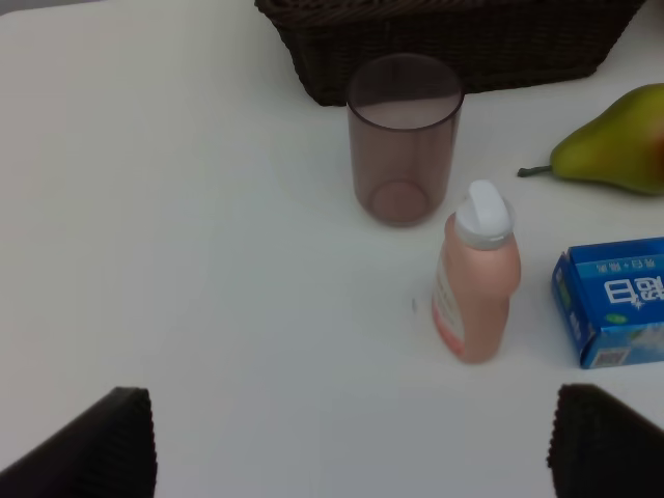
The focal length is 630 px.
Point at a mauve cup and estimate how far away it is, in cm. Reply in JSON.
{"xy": [406, 140], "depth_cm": 29.6}
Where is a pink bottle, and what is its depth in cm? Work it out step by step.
Position in the image: (475, 275)
Edges: (437, 264), (519, 281)
Apparent size = sqrt((519 - 437)^2 + (281 - 264)^2) = 84 px
Physical size ≈ 3.7 cm
Depth = focal length * physical size / apparent size = 630 * 3.7 / 84 = 27.8 cm
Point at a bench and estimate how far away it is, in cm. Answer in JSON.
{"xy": [188, 259], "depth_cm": 35.1}
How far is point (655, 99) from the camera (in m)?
0.324
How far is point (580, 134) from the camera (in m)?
0.355
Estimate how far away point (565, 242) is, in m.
0.349
